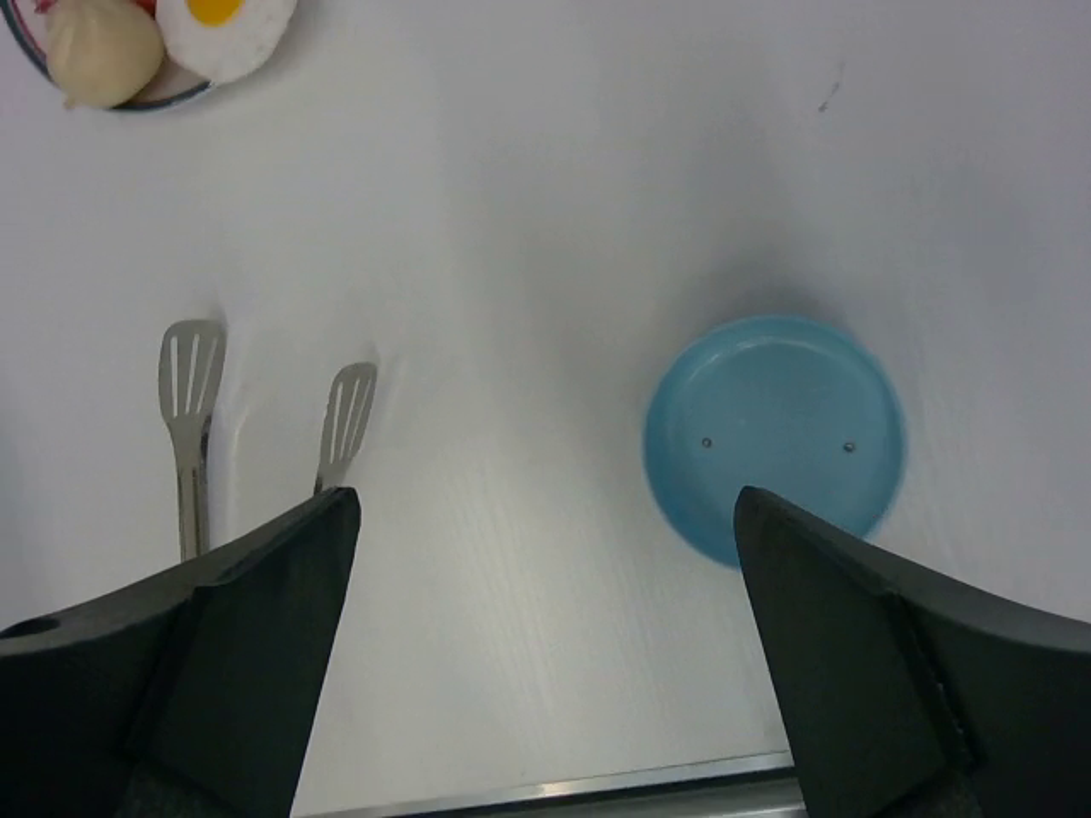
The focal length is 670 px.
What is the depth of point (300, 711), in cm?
11.7
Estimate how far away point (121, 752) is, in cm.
6.9
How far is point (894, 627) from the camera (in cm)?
8.2
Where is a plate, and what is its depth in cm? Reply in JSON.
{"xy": [778, 404], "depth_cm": 30.9}
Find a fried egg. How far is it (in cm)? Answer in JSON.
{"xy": [217, 38], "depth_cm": 33.7}
